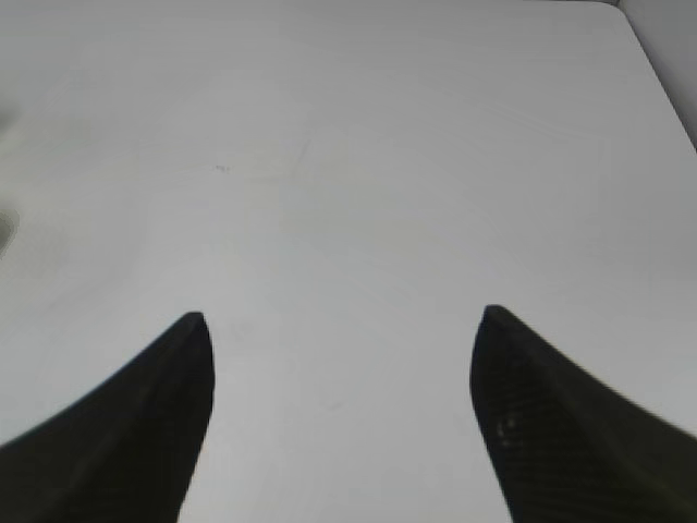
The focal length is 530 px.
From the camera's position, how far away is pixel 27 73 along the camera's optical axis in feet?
1.747

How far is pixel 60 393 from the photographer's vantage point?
33.2cm

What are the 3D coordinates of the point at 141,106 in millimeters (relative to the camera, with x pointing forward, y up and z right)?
(498, 125, -194)

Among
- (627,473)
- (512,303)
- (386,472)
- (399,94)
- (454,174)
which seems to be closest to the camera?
(627,473)

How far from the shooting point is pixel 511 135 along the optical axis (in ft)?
1.516

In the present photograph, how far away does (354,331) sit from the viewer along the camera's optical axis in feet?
1.159

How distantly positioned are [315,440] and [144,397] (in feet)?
0.812

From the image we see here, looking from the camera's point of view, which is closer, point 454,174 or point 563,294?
point 563,294

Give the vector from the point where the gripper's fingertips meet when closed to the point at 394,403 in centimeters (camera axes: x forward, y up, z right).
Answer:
(20.3, -7.2, 2.8)

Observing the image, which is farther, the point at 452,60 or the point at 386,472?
the point at 452,60

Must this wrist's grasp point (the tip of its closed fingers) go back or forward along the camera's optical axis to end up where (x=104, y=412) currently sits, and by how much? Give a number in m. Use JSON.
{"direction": "back", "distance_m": 0.043}

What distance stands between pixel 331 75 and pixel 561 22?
0.251m

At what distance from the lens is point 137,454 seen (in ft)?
0.254

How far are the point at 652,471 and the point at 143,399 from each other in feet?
0.229

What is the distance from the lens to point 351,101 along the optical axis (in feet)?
1.623

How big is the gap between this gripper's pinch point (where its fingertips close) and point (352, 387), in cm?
21.9

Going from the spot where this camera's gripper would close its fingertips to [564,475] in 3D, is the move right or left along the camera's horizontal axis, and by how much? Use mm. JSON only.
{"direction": "right", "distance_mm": 33}

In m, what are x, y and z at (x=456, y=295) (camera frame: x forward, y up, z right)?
(0.368, -0.037, 0.073)

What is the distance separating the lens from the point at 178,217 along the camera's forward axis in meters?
0.416

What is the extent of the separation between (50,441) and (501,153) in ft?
1.397

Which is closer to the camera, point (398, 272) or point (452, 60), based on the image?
point (398, 272)

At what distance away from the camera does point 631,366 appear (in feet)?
1.097

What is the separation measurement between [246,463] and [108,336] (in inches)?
5.09

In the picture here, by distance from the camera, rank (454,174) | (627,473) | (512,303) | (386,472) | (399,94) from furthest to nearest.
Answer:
(399,94) → (454,174) → (512,303) → (386,472) → (627,473)

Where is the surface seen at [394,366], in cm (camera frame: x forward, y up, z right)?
(33.8, -7.9, 2.8)

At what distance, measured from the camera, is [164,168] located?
44.8cm

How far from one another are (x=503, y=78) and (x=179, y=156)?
0.306 m
